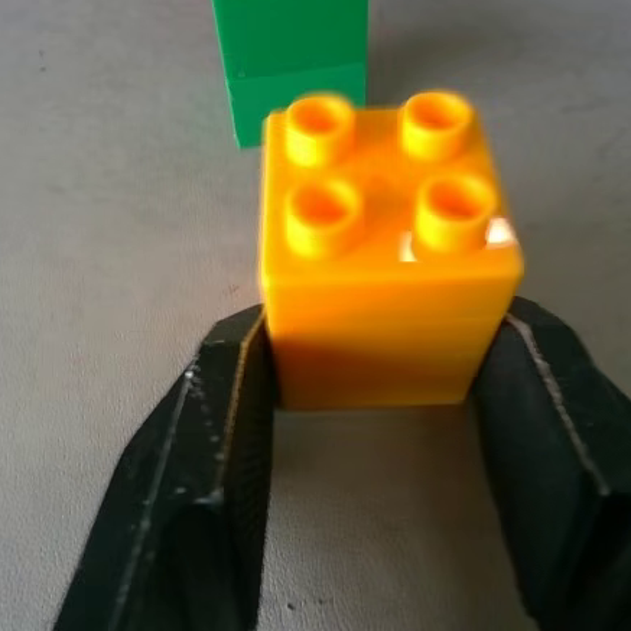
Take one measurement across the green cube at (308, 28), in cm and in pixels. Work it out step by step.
Real span ≈ 3.1 cm
Opposite edges: (220, 44), (367, 19)
Span in pixels = √((367 - 220)² + (44 - 19)²) = 149 px
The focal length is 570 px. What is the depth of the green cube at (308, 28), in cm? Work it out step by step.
Depth = focal length × real span / span in pixels = 570 × 3.1 / 149 = 11.9 cm
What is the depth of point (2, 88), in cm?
15.3
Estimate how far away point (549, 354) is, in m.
0.071
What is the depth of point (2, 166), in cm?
13.4
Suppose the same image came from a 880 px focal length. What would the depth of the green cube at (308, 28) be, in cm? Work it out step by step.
Depth = focal length × real span / span in pixels = 880 × 3.1 / 149 = 18.3 cm
